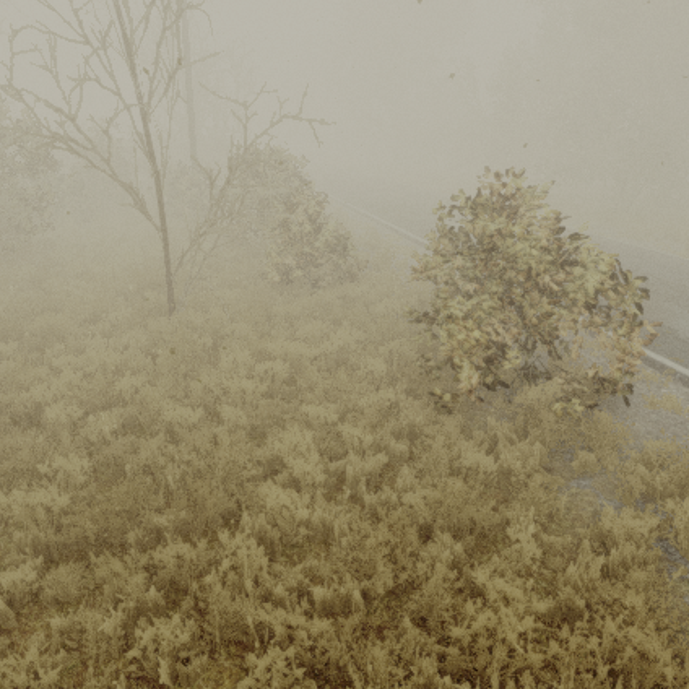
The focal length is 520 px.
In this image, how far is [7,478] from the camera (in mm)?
5371

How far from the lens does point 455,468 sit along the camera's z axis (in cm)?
655

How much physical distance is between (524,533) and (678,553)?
1596 millimetres

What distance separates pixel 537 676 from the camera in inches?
164

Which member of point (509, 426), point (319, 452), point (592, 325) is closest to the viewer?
point (319, 452)

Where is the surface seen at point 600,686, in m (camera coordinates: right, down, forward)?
(1.75, 2.35, 3.89)

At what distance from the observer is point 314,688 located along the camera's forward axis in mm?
3801

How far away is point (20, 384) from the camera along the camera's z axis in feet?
24.2

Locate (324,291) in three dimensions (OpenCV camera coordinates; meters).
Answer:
(-0.52, -1.25, 12.05)

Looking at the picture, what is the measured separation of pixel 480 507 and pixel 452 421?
59.4 inches

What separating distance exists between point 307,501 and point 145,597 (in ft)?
5.79

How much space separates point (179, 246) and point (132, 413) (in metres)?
10.5

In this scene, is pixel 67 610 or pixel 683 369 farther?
pixel 683 369

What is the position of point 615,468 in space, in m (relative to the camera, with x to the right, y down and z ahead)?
(3.24, 1.49, 6.71)

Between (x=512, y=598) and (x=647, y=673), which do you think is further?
(x=512, y=598)

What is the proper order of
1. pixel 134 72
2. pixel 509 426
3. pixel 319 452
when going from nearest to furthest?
pixel 319 452
pixel 509 426
pixel 134 72

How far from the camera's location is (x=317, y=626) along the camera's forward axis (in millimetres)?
4029

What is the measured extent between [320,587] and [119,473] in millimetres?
2788

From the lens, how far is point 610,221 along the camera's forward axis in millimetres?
23363

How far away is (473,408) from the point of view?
8.07 meters

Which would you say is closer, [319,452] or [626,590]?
[626,590]
